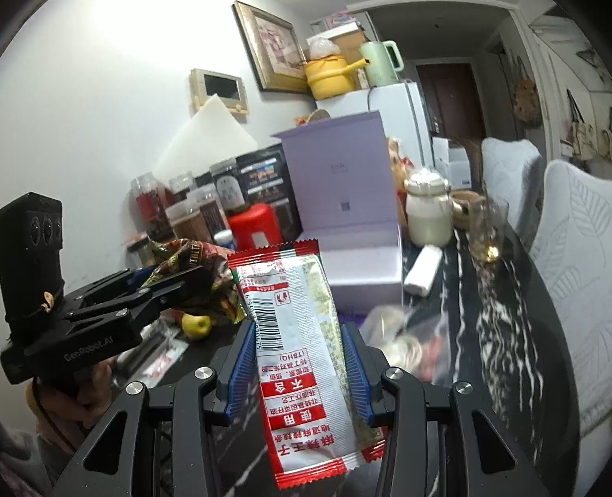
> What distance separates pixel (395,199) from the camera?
~0.473 m.
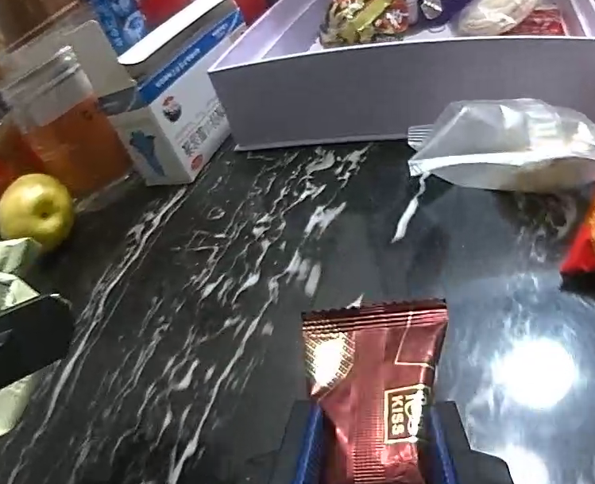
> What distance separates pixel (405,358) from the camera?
~0.120 m.
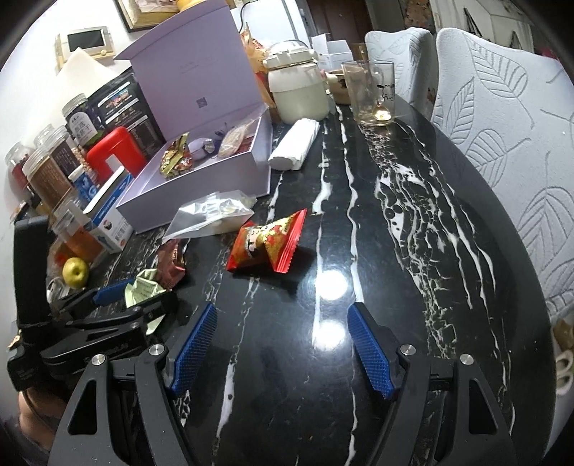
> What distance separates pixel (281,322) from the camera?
~0.151 m.
